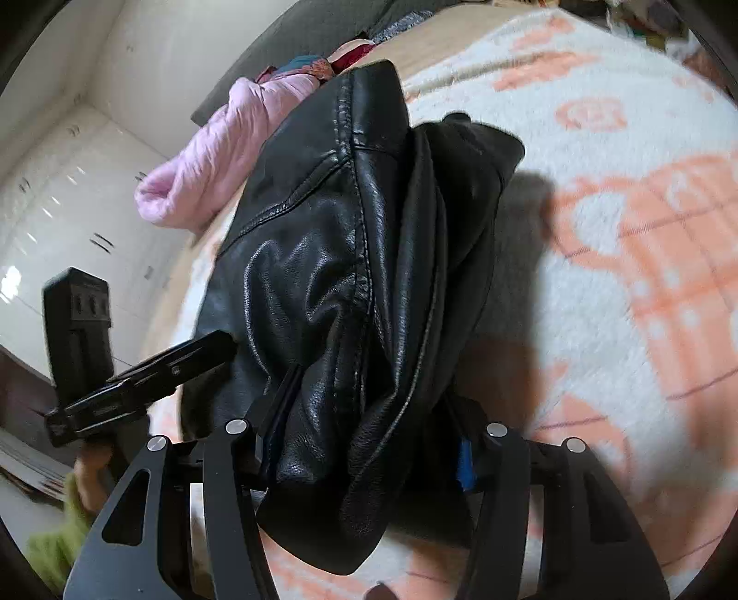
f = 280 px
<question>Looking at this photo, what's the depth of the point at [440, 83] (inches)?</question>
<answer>12.9 in</answer>
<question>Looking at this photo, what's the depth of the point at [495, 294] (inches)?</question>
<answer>5.9 in</answer>
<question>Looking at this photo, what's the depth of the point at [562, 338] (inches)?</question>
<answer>4.4 in</answer>
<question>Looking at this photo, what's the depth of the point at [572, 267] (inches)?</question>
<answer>4.8 in</answer>
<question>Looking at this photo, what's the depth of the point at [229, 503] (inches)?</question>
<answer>1.9 in</answer>
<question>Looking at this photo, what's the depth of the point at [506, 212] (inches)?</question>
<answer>6.6 in</answer>
